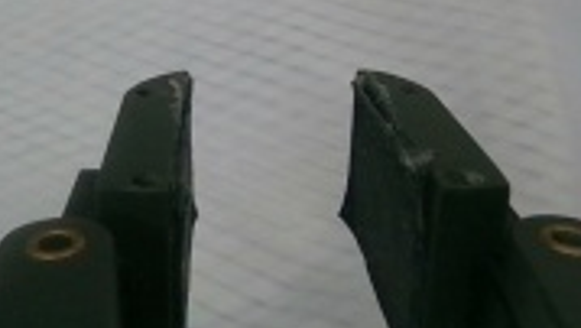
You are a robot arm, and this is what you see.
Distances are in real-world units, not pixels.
[INFO] measured distance the point at (342, 30) to the point at (485, 76): 39 mm
[INFO] 3D dist the point at (284, 300) to the point at (329, 82): 59 mm
[INFO] the point at (485, 76) depth value: 180 mm
[INFO] camera-to-point at (342, 30) distance: 193 mm
[INFO] 3D distance between the point at (248, 196) and the point at (30, 258): 106 mm
